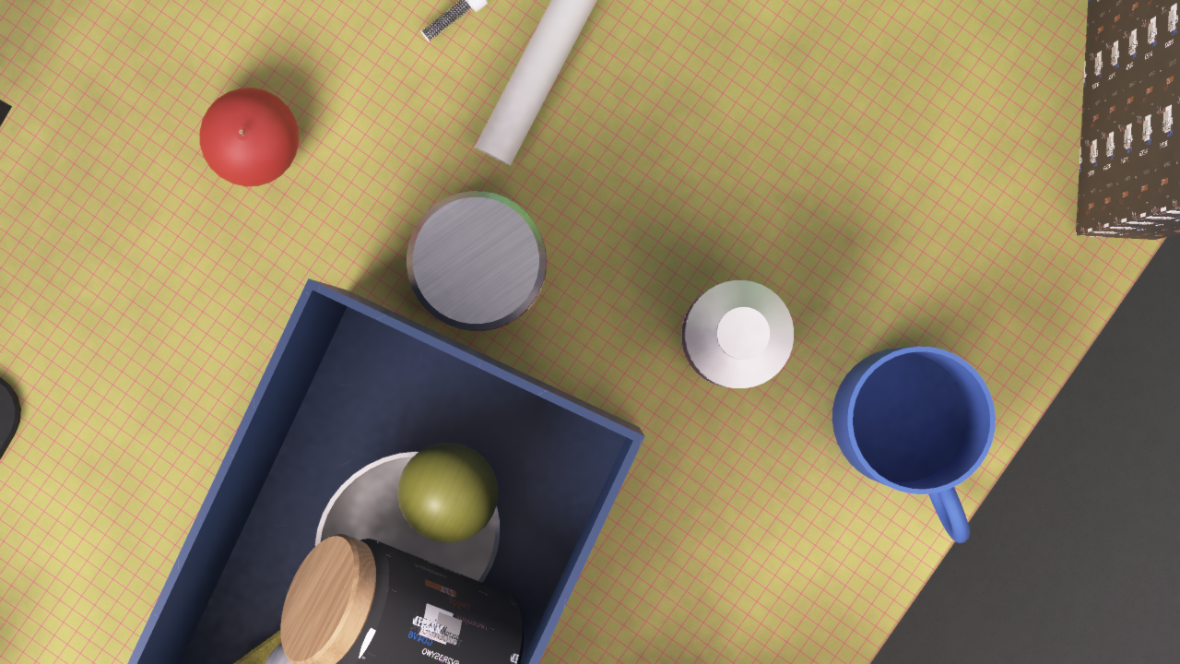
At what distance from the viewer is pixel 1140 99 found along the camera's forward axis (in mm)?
1484

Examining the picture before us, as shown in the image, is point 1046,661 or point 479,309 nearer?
point 479,309

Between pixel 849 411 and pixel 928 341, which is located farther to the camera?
pixel 928 341

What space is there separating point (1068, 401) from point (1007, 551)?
5.64 inches

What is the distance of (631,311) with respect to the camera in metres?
1.670

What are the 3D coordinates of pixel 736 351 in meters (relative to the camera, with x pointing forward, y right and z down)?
(1.533, 0.083, 0.011)

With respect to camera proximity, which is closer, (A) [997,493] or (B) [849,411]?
(B) [849,411]

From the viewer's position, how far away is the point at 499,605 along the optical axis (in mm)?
1559

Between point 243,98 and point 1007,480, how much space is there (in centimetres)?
99.7

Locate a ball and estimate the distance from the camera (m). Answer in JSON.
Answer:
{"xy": [447, 492], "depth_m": 1.544}

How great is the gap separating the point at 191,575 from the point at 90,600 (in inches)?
7.31

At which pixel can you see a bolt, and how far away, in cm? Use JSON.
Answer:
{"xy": [452, 17], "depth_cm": 166.2}

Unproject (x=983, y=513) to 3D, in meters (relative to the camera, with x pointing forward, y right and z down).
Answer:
(2.389, 0.348, 0.161)

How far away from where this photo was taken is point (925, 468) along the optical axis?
1.664 m

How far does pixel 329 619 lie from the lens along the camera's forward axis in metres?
1.506

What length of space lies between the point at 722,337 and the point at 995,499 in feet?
2.999

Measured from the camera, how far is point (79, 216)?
1672 mm

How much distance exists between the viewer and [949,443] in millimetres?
1664

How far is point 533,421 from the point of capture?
166.6cm
